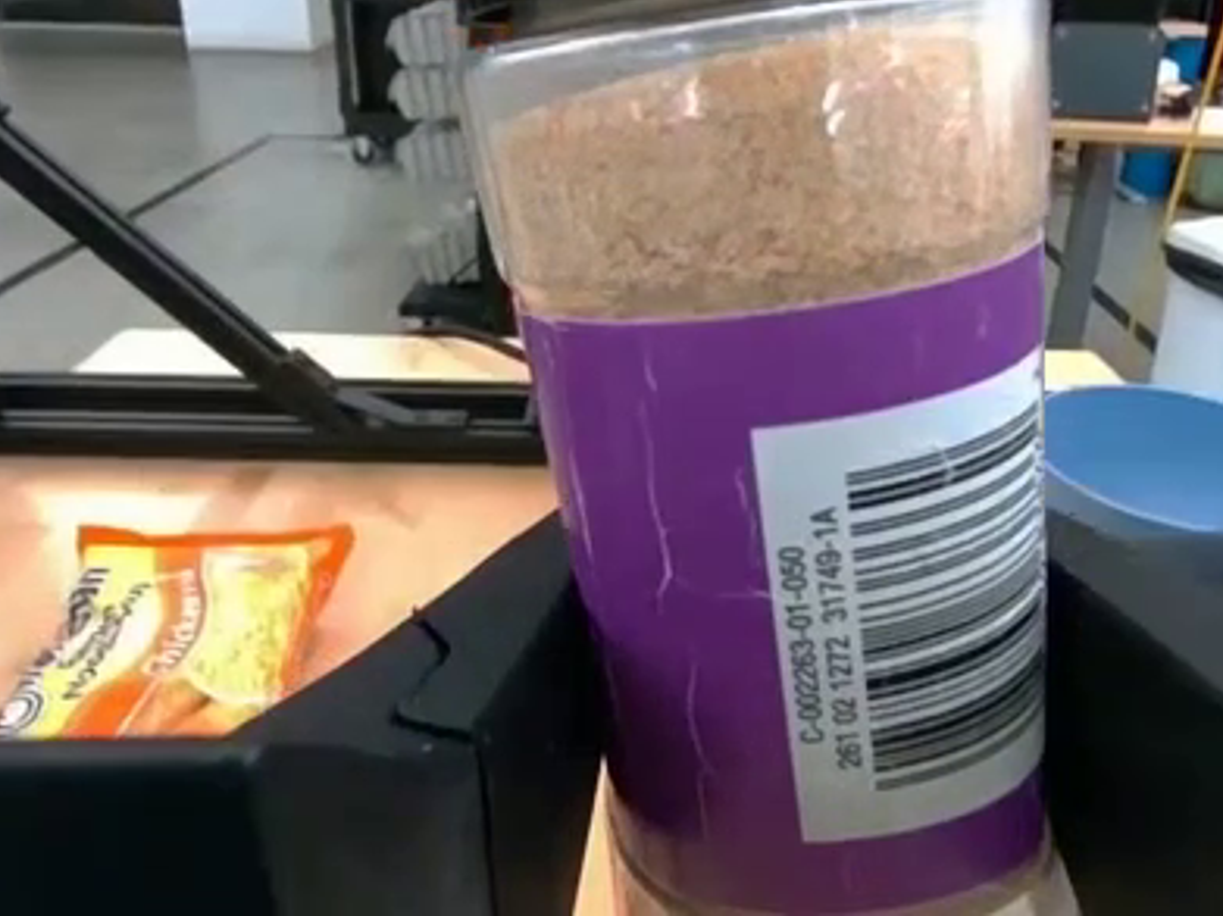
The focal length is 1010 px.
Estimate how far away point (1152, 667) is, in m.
0.07
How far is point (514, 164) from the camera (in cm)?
7.1
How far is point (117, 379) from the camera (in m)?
0.63
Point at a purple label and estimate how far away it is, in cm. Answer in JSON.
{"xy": [796, 448], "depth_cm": 6.9}
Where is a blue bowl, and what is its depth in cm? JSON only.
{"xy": [1177, 464], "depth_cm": 53.5}
